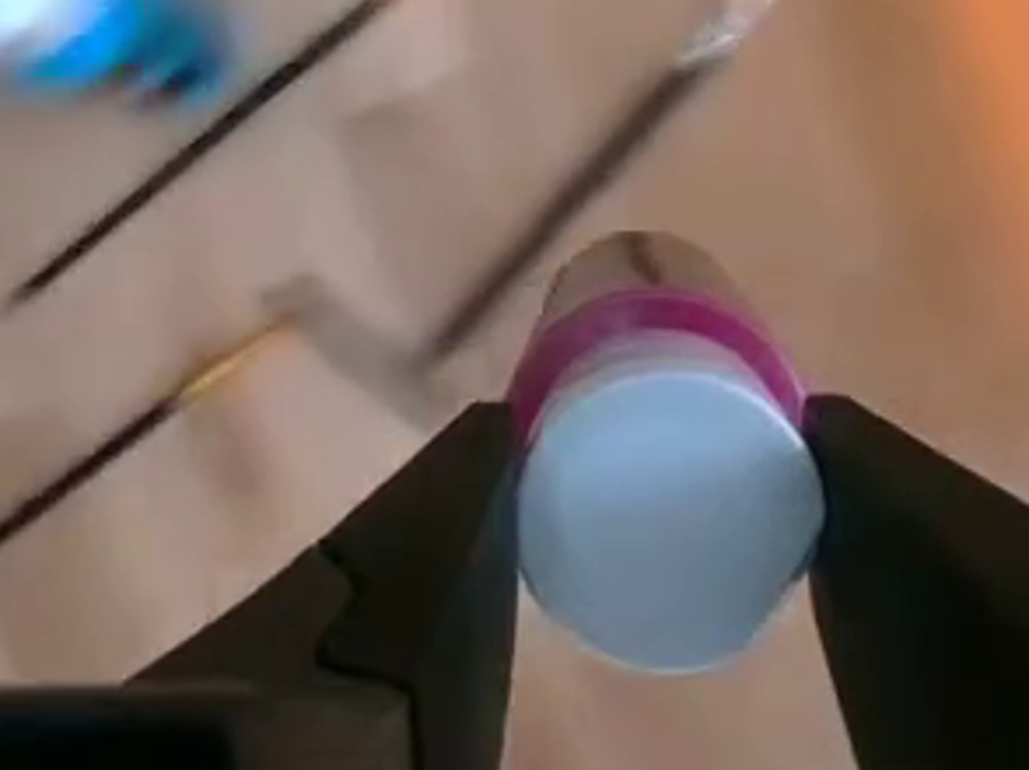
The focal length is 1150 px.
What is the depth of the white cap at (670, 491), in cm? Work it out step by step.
Actual size: about 2.7 cm
Endpoints: (670, 358), (670, 670)
Apparent size = 670 - 358 = 312 px
Distance from the camera = focal length * actual size / apparent size = 1150 * 2.7 / 312 = 10.0 cm
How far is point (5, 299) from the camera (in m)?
0.298
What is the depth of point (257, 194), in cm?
29.7
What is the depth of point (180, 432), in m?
0.299
